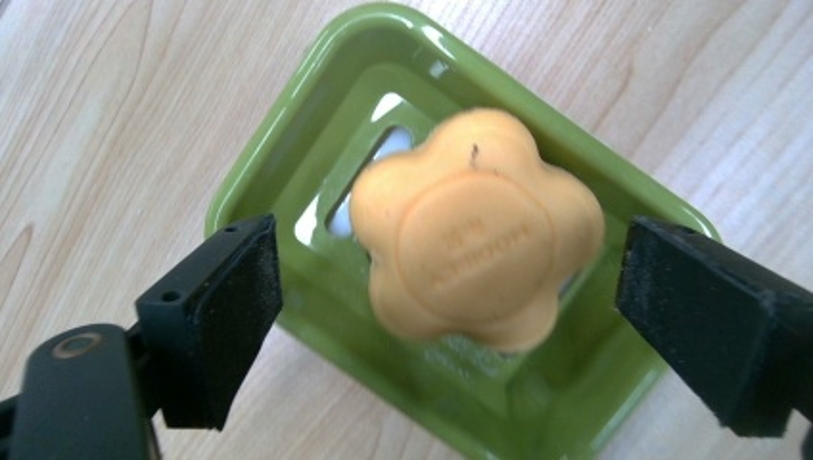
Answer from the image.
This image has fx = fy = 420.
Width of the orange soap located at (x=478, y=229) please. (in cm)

Just about 6.1 cm.

